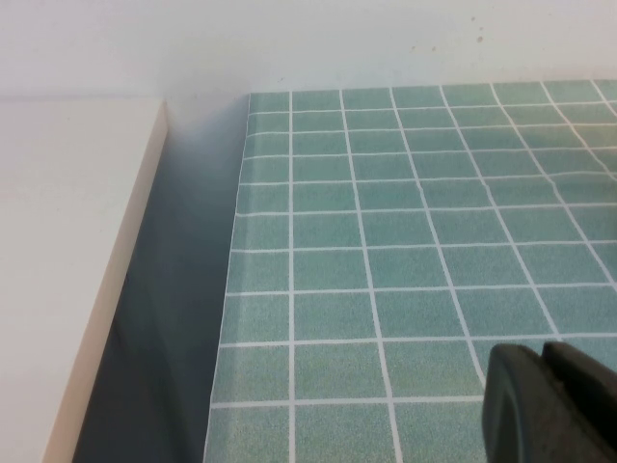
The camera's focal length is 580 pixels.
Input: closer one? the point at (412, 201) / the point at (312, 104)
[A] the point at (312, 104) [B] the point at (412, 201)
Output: B
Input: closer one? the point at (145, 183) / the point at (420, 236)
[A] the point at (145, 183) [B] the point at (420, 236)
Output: B
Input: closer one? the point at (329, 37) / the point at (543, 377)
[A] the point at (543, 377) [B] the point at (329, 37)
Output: A
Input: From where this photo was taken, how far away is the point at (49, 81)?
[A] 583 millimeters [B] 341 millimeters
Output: A
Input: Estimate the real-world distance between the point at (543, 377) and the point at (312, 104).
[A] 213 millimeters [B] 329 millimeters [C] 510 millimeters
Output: C
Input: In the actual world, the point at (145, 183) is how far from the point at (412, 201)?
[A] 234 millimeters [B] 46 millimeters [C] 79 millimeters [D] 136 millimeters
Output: A
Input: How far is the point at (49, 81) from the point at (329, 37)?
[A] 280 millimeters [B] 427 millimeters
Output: A
